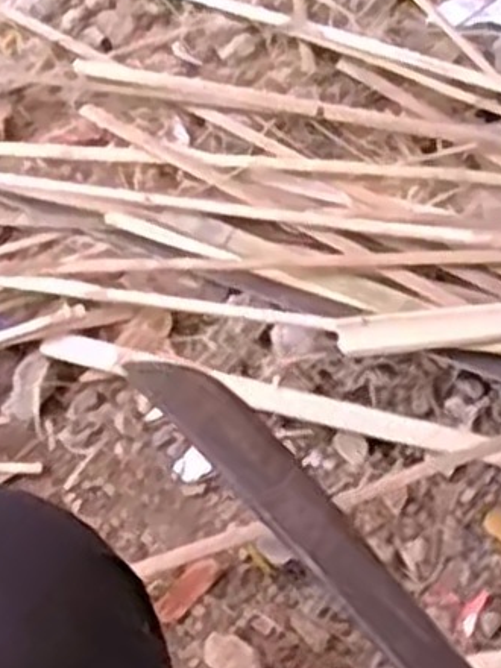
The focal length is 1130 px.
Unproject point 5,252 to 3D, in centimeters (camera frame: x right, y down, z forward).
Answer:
(-22.6, -7.5, 108.4)

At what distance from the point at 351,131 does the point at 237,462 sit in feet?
2.416

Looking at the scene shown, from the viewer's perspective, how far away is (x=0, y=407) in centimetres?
99.5

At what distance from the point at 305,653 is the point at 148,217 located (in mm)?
436

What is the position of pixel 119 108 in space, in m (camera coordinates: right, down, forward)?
(-0.132, -0.231, 1.185)

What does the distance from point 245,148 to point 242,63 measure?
125 mm

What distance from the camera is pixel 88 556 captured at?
1.544 ft

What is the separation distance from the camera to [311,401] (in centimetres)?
95.9

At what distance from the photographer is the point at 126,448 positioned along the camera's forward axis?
3.170 feet

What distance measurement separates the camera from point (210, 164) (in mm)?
1105

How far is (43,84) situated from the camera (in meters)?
1.211

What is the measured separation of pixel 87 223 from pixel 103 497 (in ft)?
0.901

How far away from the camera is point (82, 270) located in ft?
3.400

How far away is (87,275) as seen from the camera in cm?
103.3

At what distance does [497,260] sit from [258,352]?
231 millimetres

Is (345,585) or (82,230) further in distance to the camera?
(82,230)

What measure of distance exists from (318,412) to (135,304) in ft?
0.631

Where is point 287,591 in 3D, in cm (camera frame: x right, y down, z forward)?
(3.0, 20.5, 89.3)

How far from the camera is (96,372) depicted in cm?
100.1
